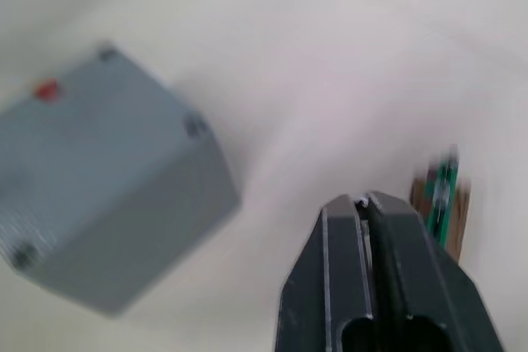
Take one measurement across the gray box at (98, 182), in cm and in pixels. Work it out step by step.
True size: about 8.1 cm
Edges: (25, 100), (170, 263)
Size in pixels = sqrt((170 - 25)^2 + (263 - 100)^2) = 218 px
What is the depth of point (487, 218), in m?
0.169
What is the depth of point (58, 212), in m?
0.124
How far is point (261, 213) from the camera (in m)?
0.179
